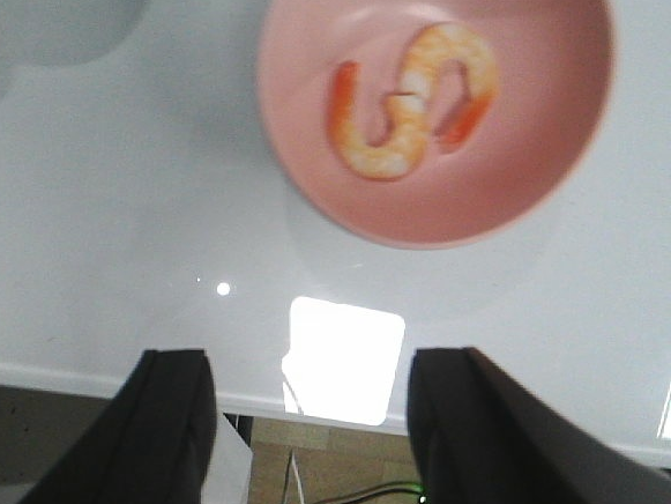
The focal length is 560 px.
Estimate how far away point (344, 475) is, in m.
1.060
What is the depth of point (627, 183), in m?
0.284
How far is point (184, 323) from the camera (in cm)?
26.7
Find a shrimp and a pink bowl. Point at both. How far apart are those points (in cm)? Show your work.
Shrimp: pixel (444, 43), depth ≈ 24.8 cm
Pink bowl: pixel (546, 26), depth ≈ 23.1 cm
Gap across the image ≈ 3.8 cm
Depth gap = 24.8 - 23.1 = 1.7 cm
Total distance = √(gap across the image² + depth gap²) = √(3.8² + 1.7²) = 4.2 cm
